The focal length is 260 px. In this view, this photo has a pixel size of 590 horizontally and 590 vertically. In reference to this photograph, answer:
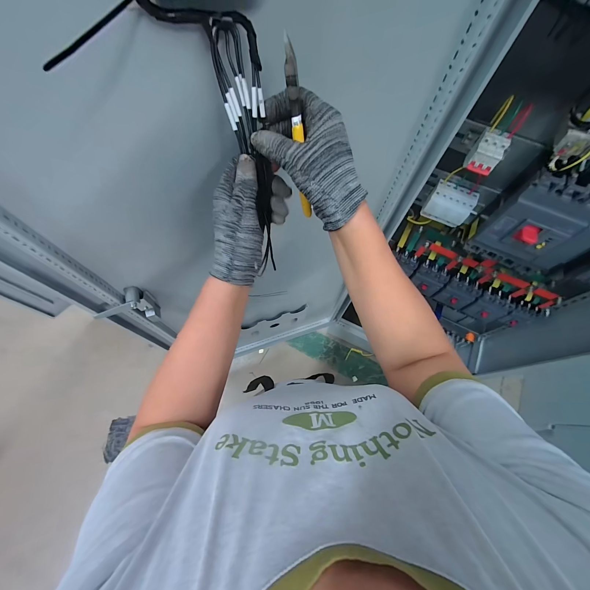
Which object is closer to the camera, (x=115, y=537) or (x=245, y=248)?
(x=115, y=537)

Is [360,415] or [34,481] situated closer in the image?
[360,415]

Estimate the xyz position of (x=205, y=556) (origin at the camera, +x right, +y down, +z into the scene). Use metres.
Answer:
(-0.051, 0.149, 0.149)

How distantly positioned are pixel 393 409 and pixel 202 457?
0.174m

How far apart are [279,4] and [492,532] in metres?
0.582

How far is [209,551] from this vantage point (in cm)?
15.1

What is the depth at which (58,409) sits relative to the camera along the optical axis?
4.404ft

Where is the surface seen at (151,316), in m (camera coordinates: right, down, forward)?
(-0.329, 0.049, 0.604)

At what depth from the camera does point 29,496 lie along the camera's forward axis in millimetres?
1257

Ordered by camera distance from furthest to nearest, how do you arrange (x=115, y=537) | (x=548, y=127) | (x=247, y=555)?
(x=548, y=127) → (x=115, y=537) → (x=247, y=555)

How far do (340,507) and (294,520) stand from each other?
0.033 meters

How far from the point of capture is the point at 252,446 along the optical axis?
215mm

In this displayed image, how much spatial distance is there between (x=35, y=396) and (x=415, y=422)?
1735 millimetres

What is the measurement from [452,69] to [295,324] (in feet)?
2.901

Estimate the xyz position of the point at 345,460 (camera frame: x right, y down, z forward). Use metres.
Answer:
(0.040, 0.130, 0.207)

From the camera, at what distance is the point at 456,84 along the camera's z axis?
35.1 centimetres

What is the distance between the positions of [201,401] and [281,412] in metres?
0.114

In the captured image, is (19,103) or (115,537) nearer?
(115,537)

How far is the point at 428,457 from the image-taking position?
0.194m

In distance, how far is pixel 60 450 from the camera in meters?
1.353

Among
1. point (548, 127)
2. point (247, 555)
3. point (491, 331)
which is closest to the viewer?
point (247, 555)

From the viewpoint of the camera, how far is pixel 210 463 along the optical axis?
0.210 meters

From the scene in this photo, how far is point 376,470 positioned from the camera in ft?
0.650
